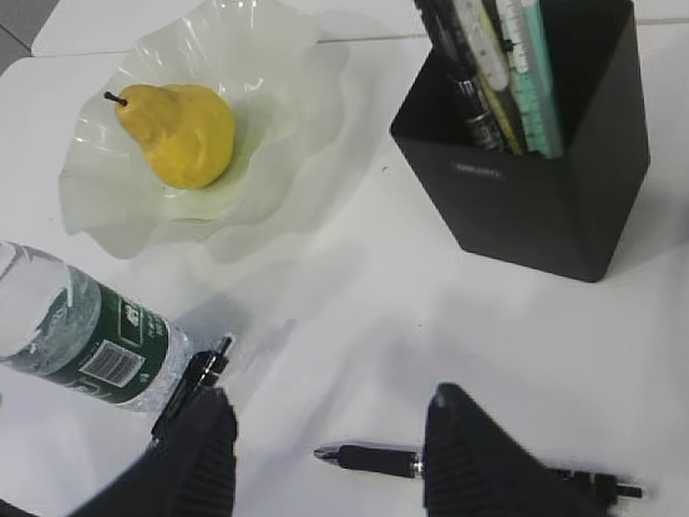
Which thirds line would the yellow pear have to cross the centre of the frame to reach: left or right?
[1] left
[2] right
2
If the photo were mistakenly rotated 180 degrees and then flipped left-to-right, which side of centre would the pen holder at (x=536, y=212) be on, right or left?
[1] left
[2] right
2
